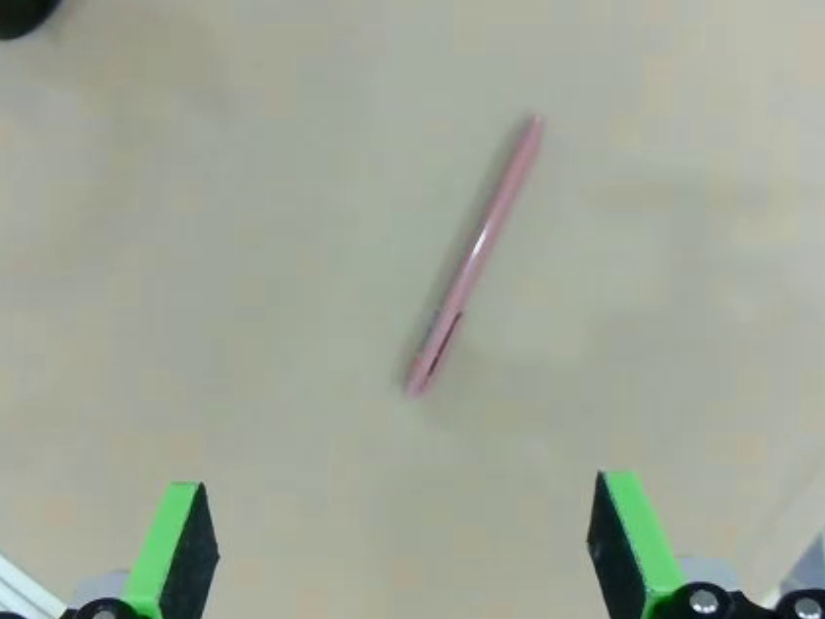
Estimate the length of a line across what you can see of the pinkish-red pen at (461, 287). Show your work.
Actual size ≈ 14.3 cm
Edge pixels: (410, 395), (541, 120)
Size in pixels = √((541 − 410)² + (395 − 120)²) = 305 px
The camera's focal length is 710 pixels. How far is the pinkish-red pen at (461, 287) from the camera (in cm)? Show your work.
Depth = focal length × actual size / size in pixels = 710 × 14.3 / 305 = 33.3 cm
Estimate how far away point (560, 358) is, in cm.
33.2
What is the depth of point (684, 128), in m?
0.307
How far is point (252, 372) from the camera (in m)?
0.352
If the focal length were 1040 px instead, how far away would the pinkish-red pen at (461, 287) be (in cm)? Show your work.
Depth = focal length × actual size / size in pixels = 1040 × 14.3 / 305 = 48.8 cm
